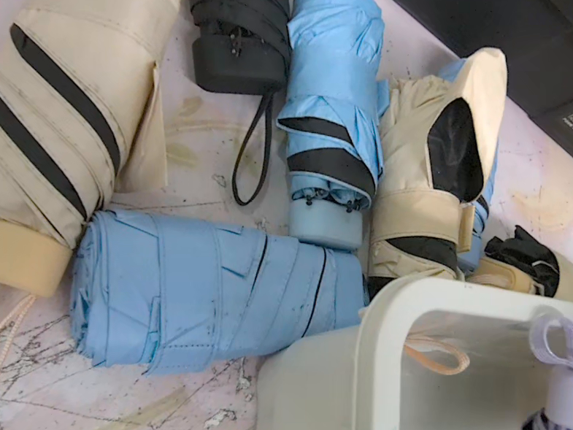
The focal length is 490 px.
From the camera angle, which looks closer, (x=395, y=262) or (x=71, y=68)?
(x=71, y=68)

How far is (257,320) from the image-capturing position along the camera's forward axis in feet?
0.85

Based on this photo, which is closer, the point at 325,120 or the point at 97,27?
the point at 97,27

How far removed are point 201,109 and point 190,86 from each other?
0.01 metres

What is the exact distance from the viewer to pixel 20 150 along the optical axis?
227 mm

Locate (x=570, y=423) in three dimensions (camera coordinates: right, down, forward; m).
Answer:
(0.130, 0.089, 0.206)

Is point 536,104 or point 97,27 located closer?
point 97,27

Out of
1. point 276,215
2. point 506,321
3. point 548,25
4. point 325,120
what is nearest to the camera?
point 506,321

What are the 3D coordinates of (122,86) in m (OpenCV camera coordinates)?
(-0.074, -0.055, 0.242)

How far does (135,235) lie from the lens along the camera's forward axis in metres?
0.24

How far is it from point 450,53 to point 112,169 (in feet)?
1.07

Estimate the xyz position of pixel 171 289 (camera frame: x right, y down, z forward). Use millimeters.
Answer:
(-53, 33, 236)

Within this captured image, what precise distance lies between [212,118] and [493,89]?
171 mm

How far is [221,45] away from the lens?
0.962 feet

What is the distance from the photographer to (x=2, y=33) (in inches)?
10.73

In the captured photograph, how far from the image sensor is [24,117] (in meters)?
0.23

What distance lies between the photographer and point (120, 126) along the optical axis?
0.797 feet

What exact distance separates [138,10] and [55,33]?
1.49 inches

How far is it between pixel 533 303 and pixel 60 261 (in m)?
0.21

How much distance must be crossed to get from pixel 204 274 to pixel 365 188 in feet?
0.38

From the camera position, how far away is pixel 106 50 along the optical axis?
240 mm

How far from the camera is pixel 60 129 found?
231 millimetres

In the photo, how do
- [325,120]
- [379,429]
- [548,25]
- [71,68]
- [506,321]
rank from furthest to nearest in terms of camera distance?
1. [548,25]
2. [325,120]
3. [71,68]
4. [506,321]
5. [379,429]
